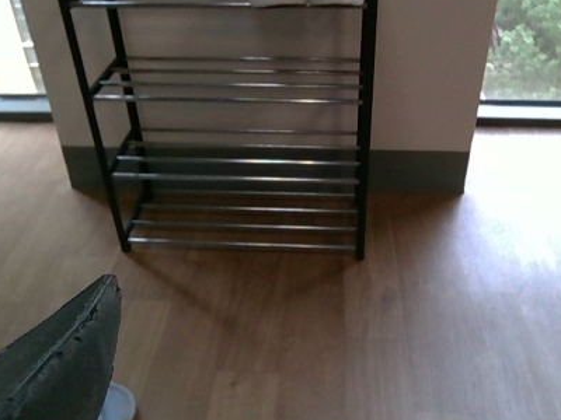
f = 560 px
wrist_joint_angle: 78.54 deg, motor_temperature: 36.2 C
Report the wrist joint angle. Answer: The wrist joint angle is 78.54 degrees.
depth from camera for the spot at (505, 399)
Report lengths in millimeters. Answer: Around 863 mm
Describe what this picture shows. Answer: A dark metal rack with several tiers of horizontal bars stands on a wooden floor against a pale wall between two bright windows, with a dark gripper part at the lower left.
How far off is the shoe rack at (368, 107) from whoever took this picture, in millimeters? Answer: Around 916 mm
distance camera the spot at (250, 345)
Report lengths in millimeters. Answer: Around 955 mm
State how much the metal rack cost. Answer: Can't tell from the photo.
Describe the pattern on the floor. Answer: The floor has a brown wood-grain pattern with plank lines.
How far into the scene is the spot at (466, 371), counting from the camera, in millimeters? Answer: Around 903 mm
